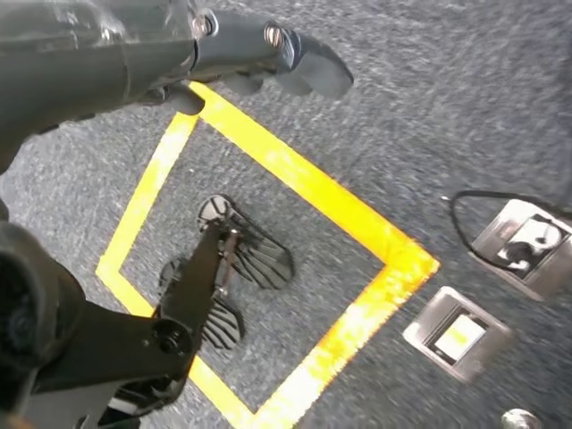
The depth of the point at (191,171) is 29.7 inches.
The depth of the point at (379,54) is 23.4 inches.
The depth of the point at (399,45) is 22.9 inches.
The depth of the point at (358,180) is 24.8 inches.
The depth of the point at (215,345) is 30.0 inches.
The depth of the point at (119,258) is 34.2 inches.
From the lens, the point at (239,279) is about 28.9 inches away.
